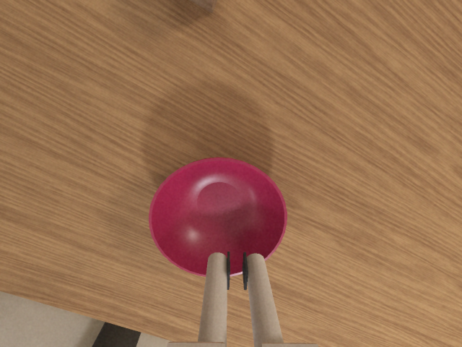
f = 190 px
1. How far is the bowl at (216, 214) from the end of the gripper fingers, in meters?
Right now, the bowl is 0.131 meters from the gripper tips.
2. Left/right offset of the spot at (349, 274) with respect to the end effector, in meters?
To be in line with the spot at (349, 274), the fingertips should slide 0.196 meters to the right.
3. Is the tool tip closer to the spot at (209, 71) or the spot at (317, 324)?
Comparing distances from the fingertips to the spot at (209, 71) and to the spot at (317, 324), the shorter one belongs to the spot at (209, 71).
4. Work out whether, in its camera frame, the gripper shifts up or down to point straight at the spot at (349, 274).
To point straight at the spot at (349, 274), the robot's hand shifts in its camera picture down.
